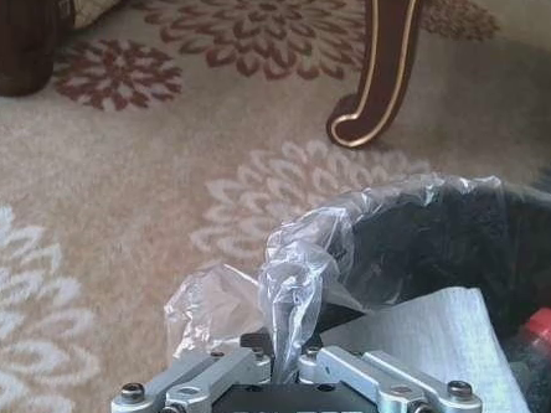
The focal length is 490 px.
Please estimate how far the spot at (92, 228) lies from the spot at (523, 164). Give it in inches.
26

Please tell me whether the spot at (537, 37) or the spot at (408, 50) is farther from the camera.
spot at (537, 37)

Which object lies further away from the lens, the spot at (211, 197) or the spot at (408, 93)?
spot at (408, 93)

